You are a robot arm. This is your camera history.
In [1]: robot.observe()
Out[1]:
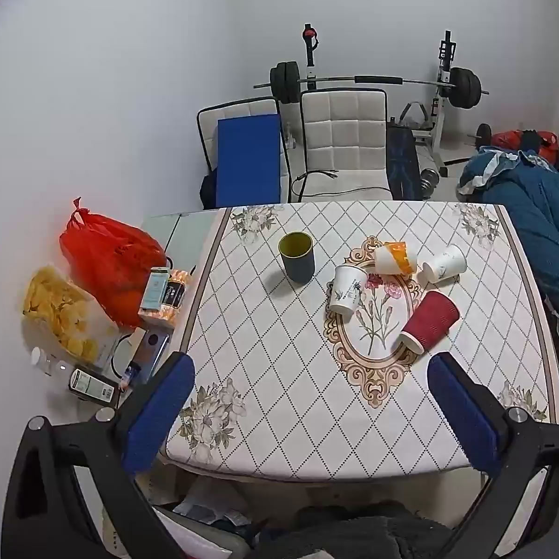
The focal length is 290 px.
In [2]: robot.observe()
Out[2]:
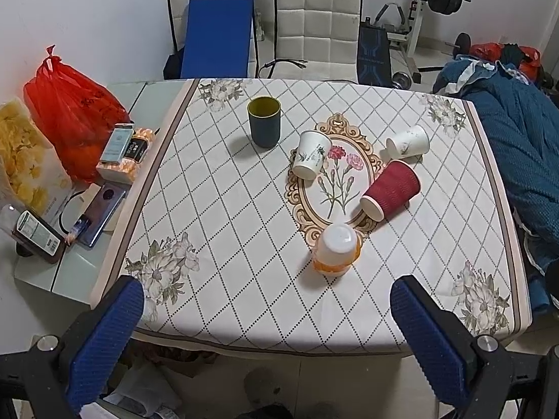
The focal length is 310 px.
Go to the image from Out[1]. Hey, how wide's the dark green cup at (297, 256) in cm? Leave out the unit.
6.6
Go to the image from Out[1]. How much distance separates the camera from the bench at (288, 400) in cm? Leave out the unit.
48.7
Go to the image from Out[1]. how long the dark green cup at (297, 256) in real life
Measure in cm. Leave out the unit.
11.6
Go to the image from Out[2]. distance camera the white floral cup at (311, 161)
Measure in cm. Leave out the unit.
60.2
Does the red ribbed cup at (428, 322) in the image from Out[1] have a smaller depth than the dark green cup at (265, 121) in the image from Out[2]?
yes
